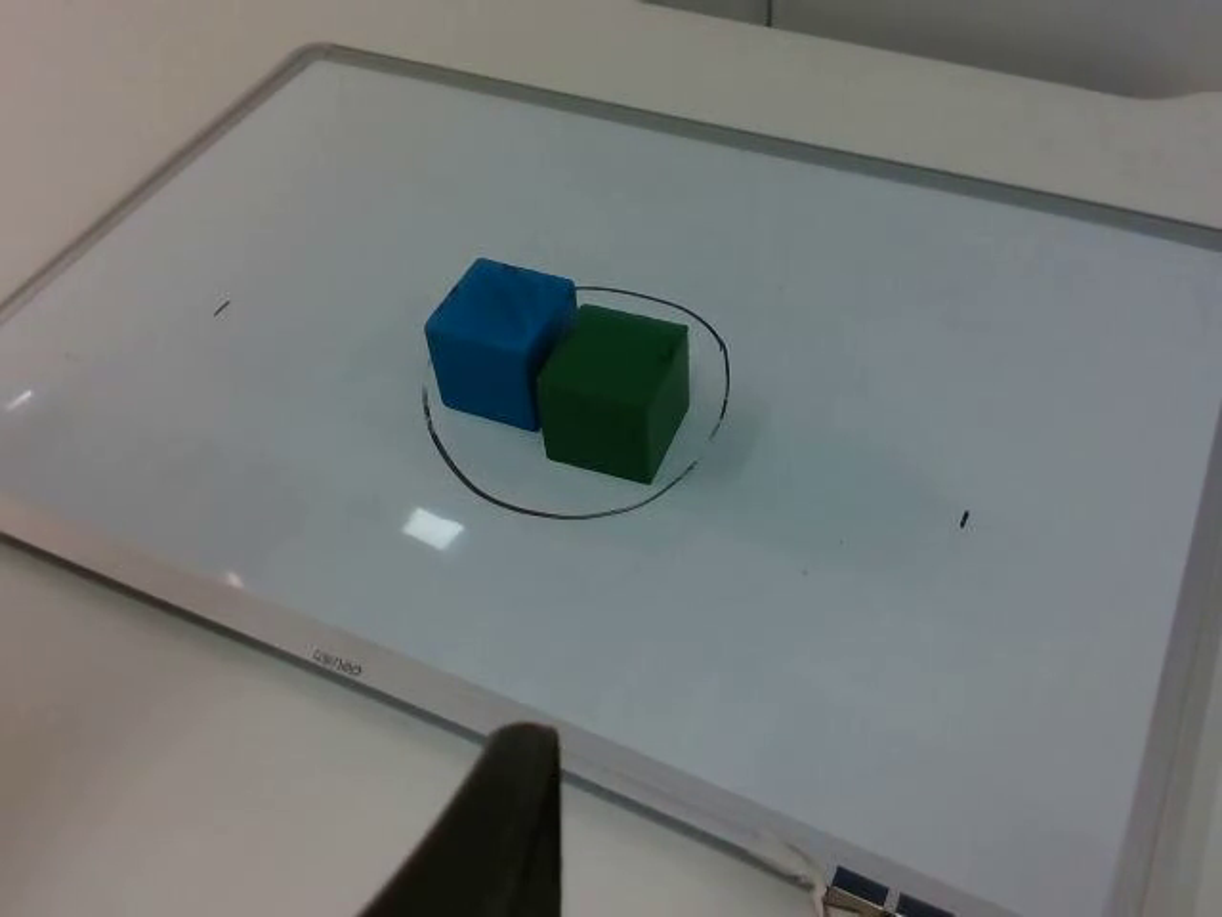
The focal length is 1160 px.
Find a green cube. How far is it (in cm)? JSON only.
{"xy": [613, 381], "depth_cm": 46.9}
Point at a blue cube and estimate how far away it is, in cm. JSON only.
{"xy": [503, 316], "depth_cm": 49.7}
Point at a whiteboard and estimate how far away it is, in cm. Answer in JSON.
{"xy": [888, 639], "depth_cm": 44.0}
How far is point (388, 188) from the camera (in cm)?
65.8
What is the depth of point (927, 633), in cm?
44.1
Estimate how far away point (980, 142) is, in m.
0.656
